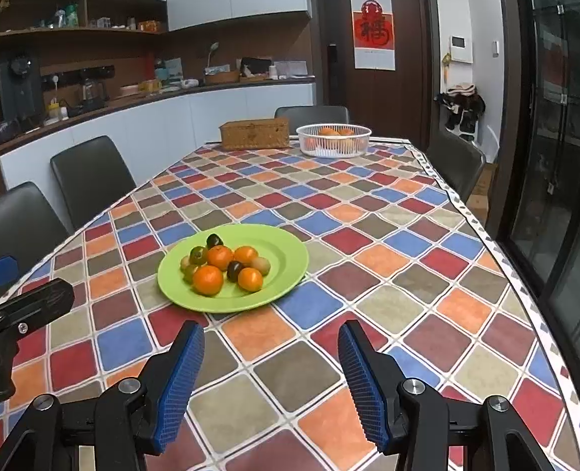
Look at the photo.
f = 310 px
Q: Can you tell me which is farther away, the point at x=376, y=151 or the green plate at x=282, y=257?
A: point at x=376, y=151
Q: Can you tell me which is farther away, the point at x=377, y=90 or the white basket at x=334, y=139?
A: point at x=377, y=90
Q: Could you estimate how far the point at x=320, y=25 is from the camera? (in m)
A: 1.949
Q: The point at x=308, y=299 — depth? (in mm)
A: 387
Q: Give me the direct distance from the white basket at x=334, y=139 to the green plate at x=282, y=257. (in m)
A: 0.574
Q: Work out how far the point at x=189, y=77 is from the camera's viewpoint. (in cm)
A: 218.0
